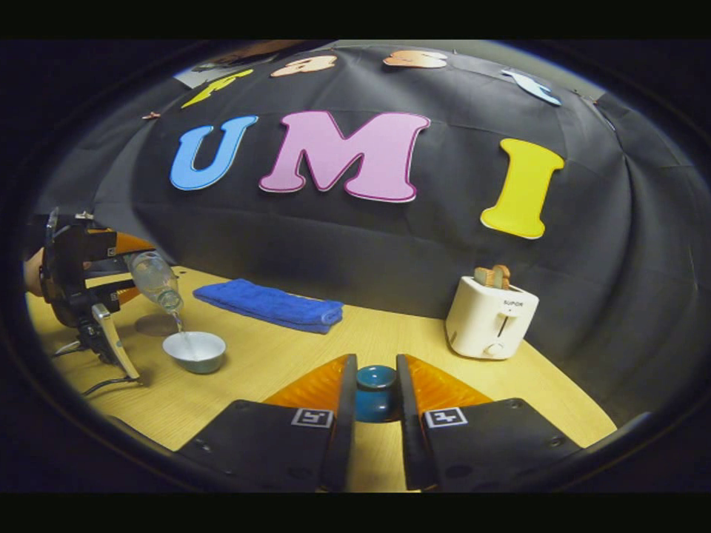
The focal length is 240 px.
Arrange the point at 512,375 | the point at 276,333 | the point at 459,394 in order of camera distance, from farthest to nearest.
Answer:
the point at 276,333, the point at 512,375, the point at 459,394

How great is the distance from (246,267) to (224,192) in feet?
0.898

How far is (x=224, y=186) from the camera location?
1.987 ft

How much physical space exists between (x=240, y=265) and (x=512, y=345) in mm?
731

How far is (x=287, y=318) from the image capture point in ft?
1.498

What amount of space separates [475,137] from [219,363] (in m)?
0.761

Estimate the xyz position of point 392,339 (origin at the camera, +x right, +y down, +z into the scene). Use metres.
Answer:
(0.073, 0.165, 0.446)

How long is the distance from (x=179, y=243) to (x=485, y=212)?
3.147ft

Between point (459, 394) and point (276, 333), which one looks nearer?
point (459, 394)

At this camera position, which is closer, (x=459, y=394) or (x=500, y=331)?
(x=459, y=394)

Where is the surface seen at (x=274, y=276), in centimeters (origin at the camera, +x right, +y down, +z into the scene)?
(-23.5, 3.1, 65.4)

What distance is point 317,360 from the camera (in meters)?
0.341

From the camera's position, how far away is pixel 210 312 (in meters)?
0.443

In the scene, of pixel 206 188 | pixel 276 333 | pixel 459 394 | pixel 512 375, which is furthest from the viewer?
pixel 206 188

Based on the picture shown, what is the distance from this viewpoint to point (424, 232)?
1.793 feet

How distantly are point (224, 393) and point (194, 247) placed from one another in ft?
2.147

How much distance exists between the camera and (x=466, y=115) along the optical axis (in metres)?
0.476

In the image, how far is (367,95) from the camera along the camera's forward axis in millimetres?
530

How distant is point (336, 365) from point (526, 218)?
599mm

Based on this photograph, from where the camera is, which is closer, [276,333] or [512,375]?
[512,375]

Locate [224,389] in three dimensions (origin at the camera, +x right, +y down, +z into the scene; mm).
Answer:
(-165, 167, 220)

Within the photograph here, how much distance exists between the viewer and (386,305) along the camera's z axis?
1.997 feet

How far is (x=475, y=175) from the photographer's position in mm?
494
